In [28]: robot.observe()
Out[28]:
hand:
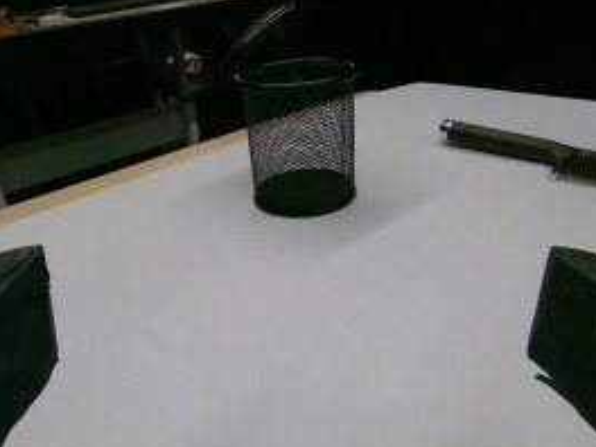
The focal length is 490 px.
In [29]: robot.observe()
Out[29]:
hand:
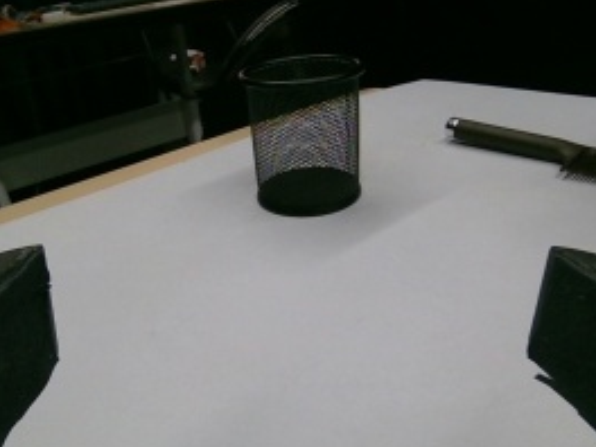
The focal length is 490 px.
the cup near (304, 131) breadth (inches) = 3
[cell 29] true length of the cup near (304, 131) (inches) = 5
